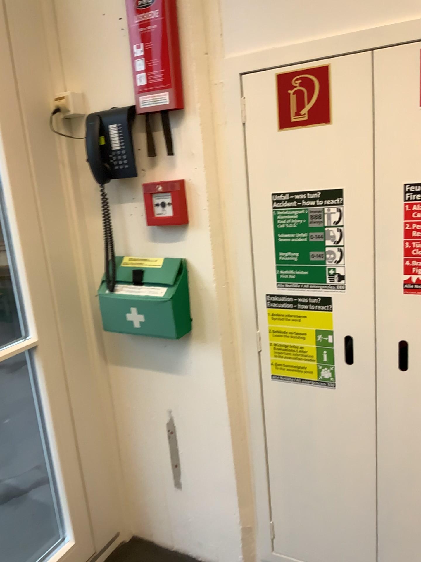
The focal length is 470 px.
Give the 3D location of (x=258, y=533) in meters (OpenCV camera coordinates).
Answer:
(0.17, 0.90, 1.64)

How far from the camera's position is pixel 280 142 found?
1.29 meters

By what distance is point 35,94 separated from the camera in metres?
1.47

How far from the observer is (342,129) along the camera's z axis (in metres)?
1.21

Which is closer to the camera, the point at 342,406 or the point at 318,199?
the point at 318,199

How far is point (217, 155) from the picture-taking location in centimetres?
137

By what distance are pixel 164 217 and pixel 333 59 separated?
2.09ft

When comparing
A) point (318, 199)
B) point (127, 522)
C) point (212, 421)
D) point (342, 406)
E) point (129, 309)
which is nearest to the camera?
point (318, 199)

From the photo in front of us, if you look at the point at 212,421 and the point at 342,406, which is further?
the point at 212,421

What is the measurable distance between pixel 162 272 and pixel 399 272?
0.69 meters

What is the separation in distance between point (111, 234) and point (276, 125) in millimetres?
658

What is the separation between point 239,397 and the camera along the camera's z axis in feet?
5.09

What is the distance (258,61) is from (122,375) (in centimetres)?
113

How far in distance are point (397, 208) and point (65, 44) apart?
116cm

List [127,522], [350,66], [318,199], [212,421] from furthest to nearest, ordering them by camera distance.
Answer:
[127,522] → [212,421] → [318,199] → [350,66]

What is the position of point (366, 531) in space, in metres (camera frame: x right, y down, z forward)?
(0.48, 0.79, 1.44)

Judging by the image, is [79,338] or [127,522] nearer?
[79,338]

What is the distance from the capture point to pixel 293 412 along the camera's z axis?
1473 millimetres

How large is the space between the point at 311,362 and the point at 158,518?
958mm

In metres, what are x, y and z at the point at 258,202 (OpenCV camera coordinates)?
(0.14, -0.21, 1.37)

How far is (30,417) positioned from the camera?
2189 mm

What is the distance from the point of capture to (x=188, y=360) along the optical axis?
60.9 inches

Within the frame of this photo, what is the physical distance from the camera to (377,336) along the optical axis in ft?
4.23
